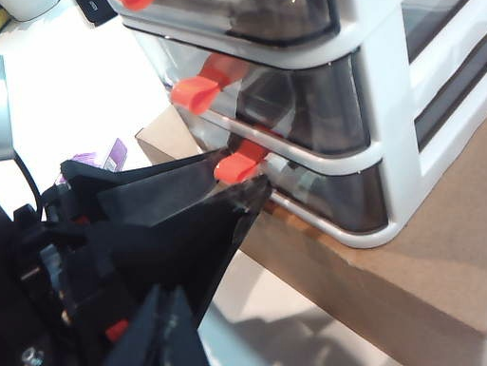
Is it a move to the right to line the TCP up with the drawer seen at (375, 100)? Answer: yes
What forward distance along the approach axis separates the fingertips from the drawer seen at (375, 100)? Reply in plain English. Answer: To be level with the drawer seen at (375, 100), the gripper must still advance 0.060 metres.
